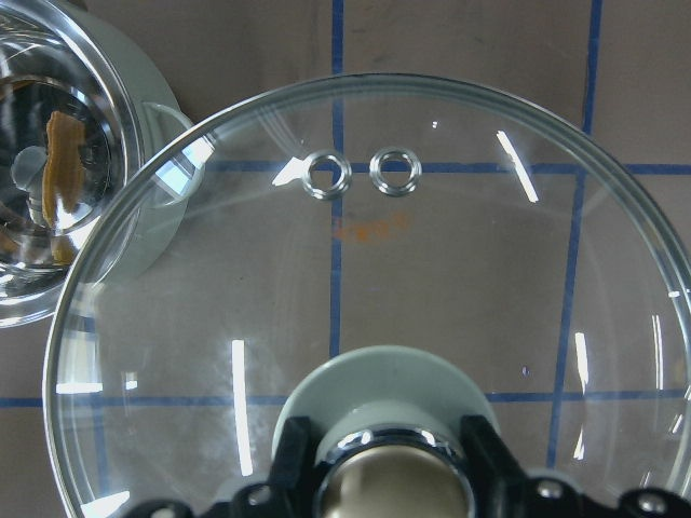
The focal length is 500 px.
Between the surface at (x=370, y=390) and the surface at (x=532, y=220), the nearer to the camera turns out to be the surface at (x=370, y=390).
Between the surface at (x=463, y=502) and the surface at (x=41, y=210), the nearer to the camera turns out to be the surface at (x=463, y=502).
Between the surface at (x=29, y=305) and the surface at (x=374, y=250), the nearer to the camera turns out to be the surface at (x=29, y=305).
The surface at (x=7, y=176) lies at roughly 41.3 cm from the camera.
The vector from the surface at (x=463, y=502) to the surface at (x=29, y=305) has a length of 34.6 cm.
